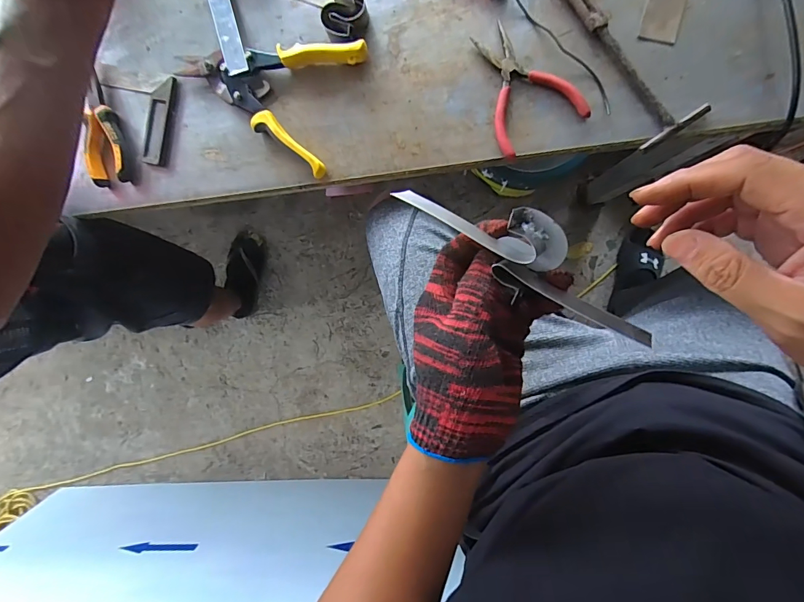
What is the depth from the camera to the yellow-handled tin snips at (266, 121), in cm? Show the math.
Edge pixels: (182, 57), (367, 57)
Physical size across the line of sight ~ 22.4 cm
Size in pixels = 367 - 182 = 185 px
Focal length ~ 410 px
Distance from the camera = focal length * physical size / size in pixels = 410 * 22.4 / 185 = 49.6 cm
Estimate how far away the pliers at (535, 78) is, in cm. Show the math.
Edge pixels: (470, 39), (590, 116)
Physical size across the line of sight ~ 16.0 cm
Size in pixels = sqrt((590 - 470)**2 + (116 - 39)**2) = 143 px
Distance from the camera = focal length * physical size / size in pixels = 410 * 16.0 / 143 = 45.9 cm
